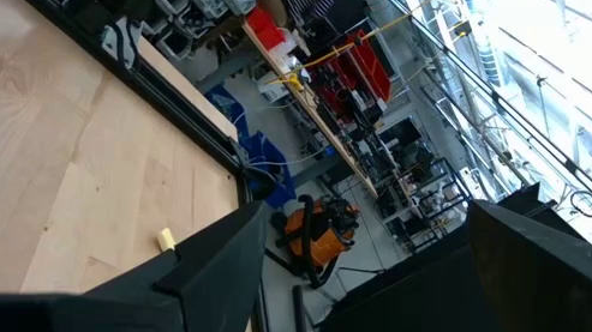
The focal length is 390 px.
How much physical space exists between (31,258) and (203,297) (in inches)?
13.48

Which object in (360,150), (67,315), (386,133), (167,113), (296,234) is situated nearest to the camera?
(67,315)

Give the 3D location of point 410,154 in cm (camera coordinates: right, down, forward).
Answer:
(137.4, -14.6, 456.0)

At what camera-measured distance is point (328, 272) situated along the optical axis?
3.074m

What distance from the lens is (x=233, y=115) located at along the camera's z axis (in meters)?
2.929

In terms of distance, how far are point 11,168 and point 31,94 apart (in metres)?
0.107

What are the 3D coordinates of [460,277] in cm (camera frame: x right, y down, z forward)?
(101.1, 68.4, 232.8)

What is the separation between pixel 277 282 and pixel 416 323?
2.933 feet

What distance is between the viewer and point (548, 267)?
6.9cm

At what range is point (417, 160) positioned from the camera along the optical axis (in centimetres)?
456.3

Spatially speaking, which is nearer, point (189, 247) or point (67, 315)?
point (67, 315)

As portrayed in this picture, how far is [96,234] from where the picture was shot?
409 mm

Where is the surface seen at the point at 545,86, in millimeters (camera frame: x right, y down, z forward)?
(2835, -897, 4125)

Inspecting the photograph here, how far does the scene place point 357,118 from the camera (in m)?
3.339

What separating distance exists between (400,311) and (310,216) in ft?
2.875

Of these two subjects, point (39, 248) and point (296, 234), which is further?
point (296, 234)

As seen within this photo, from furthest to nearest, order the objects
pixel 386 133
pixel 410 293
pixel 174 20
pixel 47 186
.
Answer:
pixel 386 133, pixel 410 293, pixel 174 20, pixel 47 186

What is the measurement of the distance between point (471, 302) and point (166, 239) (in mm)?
2133

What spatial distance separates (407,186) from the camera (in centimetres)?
460.7

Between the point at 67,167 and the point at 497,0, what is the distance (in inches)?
195.63

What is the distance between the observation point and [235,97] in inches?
131.66

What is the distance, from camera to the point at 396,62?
4.904 metres

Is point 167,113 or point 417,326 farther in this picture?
point 417,326
